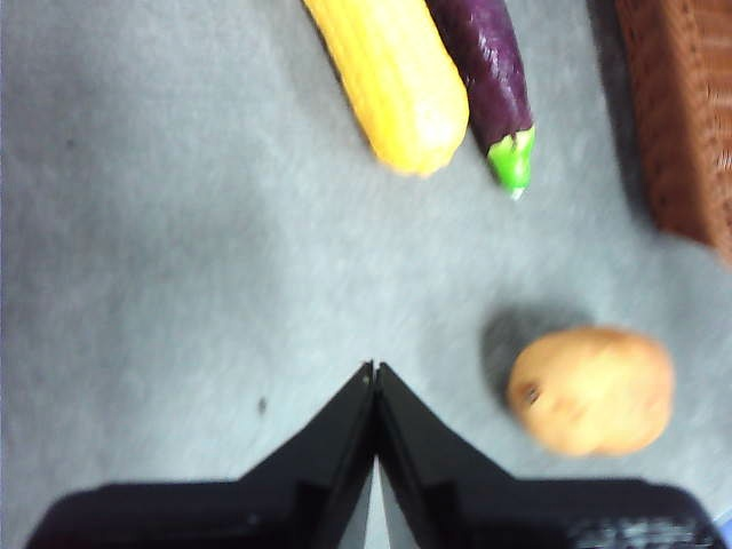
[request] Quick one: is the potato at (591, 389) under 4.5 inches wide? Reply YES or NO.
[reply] YES.
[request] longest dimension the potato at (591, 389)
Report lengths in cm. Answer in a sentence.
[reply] In real life, the potato at (591, 389) is about 8.0 centimeters long.
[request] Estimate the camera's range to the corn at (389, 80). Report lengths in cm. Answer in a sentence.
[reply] Measured from the camera, the corn at (389, 80) is 20.8 centimeters away.
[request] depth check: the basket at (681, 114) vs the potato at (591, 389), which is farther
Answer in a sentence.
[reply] For the basket at (681, 114) versus the potato at (591, 389), the deeper object is the basket.
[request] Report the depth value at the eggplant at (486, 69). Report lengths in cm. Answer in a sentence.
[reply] The estimated depth of the eggplant at (486, 69) from the camera is 24.3 centimeters.
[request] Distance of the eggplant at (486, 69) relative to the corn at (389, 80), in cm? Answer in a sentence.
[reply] In the real scene, the corn at (389, 80) and the eggplant at (486, 69) are separated by 6.1 centimeters, point to point.
